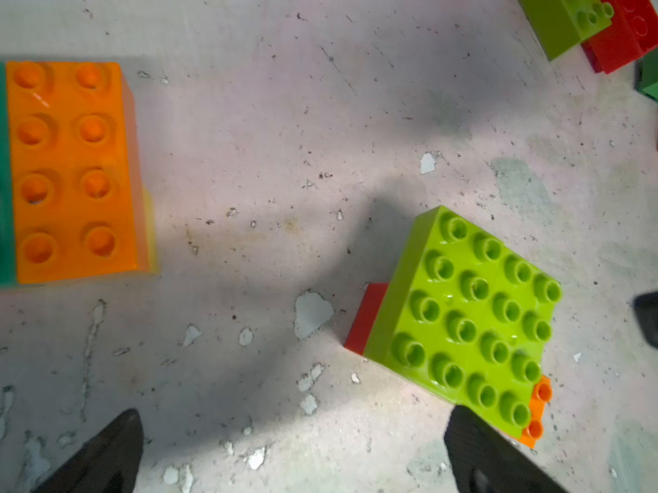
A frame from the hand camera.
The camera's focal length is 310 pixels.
1. In this picture, how far from the camera is the green-orange block at (0, 172)? (in meters) Leave out the unit.
0.089
2. Where do I need to move, side to side and up and down, to be pointing at the green-orange block at (0, 172)? (in meters) Leave out the unit. Use signs: + is right and up.
(-0.085, 0.063)
